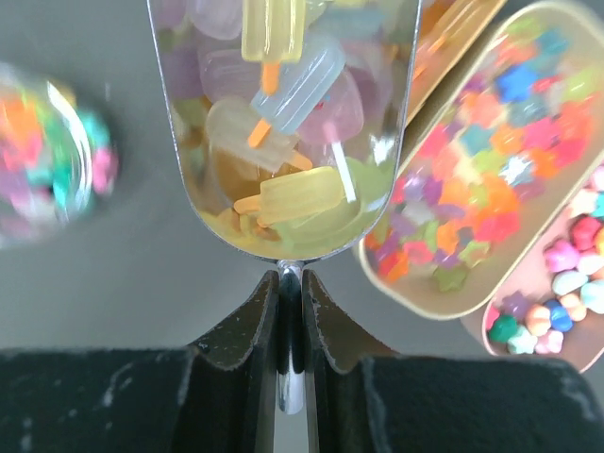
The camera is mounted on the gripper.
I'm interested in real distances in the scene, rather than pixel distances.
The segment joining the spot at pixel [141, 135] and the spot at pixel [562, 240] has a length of 29.9 centimetres.
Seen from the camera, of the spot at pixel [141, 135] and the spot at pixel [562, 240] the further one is the spot at pixel [562, 240].
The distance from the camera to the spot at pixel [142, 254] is 24.6 centimetres.
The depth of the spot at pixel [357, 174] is 10.3 centimetres.
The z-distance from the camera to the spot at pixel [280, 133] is 9.4 centimetres.
